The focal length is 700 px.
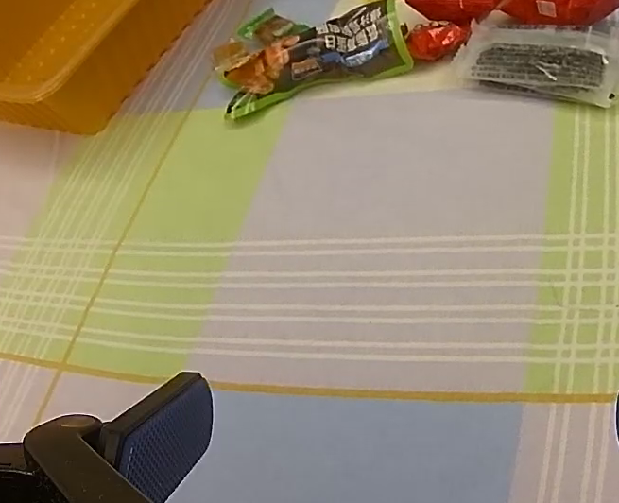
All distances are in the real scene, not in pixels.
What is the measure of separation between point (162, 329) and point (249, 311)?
45 mm

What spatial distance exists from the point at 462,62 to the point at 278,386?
18.5 cm

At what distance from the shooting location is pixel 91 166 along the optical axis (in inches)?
16.64

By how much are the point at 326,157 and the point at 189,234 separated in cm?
8.0

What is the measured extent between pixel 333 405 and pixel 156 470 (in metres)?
0.173

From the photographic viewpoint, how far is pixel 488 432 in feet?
0.802

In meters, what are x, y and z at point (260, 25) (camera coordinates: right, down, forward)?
(-0.033, -0.141, 0.429)

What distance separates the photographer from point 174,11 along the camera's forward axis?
0.461 meters

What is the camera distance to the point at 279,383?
0.289 metres

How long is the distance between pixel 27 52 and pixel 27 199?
188mm

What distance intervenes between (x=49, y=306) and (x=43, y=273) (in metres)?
0.027

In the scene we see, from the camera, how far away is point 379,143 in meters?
0.352

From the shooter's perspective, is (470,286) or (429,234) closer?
(470,286)

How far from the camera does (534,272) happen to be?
0.910 ft

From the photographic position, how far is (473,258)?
292 mm

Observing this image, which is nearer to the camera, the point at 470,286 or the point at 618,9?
the point at 470,286

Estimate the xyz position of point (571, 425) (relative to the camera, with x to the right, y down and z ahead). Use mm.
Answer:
(92, 63, 234)

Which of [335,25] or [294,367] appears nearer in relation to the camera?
[294,367]

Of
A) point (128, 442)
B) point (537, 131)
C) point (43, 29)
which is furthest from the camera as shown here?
point (43, 29)

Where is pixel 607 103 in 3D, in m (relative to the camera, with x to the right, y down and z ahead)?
(0.139, -0.069, 0.306)

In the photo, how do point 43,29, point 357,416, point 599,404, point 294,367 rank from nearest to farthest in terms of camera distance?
1. point 599,404
2. point 357,416
3. point 294,367
4. point 43,29

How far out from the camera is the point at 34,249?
1.299 ft

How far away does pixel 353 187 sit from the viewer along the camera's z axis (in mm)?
339
